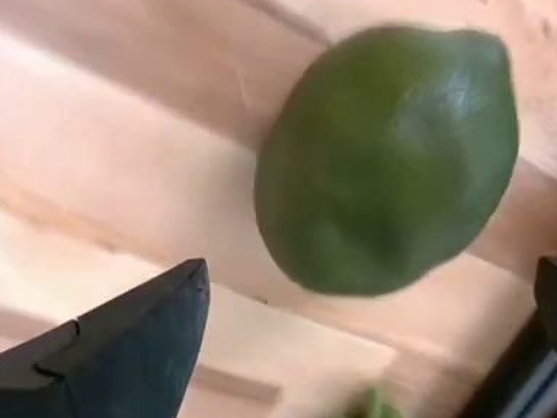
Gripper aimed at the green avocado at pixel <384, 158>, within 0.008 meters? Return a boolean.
false
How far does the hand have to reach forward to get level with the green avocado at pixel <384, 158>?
Close to 2.9 centimeters.
